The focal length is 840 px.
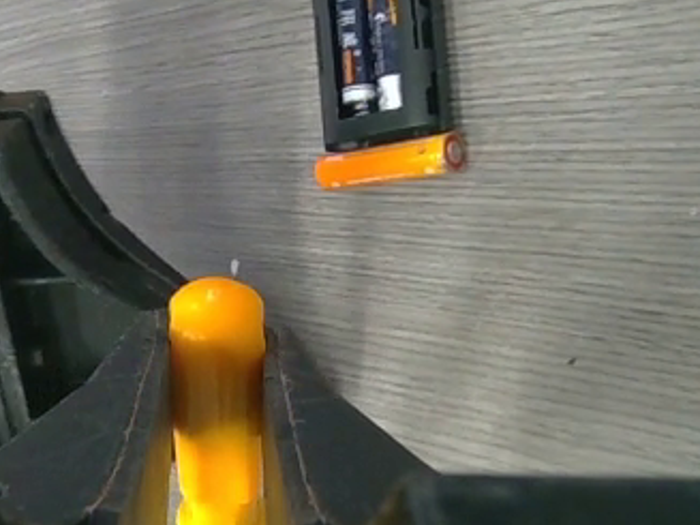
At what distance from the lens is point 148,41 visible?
0.975 feet

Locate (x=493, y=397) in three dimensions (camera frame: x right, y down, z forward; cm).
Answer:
(3.6, 3.4, 22.1)

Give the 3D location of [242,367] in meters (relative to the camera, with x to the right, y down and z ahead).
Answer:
(-0.018, 0.017, 0.137)

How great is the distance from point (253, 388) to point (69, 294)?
8.4cm

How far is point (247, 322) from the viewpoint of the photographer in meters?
0.136

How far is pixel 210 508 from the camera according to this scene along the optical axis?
0.524 ft

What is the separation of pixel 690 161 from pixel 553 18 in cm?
4.7

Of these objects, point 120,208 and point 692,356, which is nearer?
point 692,356

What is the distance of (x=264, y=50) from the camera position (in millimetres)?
263

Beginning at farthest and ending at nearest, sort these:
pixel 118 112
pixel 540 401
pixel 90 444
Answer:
pixel 118 112
pixel 540 401
pixel 90 444

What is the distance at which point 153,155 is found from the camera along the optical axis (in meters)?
0.298

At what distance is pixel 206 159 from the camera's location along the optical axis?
282mm

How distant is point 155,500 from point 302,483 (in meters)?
0.024

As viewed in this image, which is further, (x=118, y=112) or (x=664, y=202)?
(x=118, y=112)

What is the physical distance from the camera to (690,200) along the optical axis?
0.623 feet

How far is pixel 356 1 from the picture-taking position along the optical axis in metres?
0.226

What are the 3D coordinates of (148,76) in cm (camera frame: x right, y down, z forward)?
(-7.4, -6.8, 29.8)

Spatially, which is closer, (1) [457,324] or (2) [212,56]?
(1) [457,324]

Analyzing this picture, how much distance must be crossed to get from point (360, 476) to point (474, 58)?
0.160 meters

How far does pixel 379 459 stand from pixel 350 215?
16.4 centimetres

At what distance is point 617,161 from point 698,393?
53 millimetres

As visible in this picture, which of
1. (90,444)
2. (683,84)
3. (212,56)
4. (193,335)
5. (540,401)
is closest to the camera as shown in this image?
(90,444)

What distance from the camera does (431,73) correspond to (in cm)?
21.7
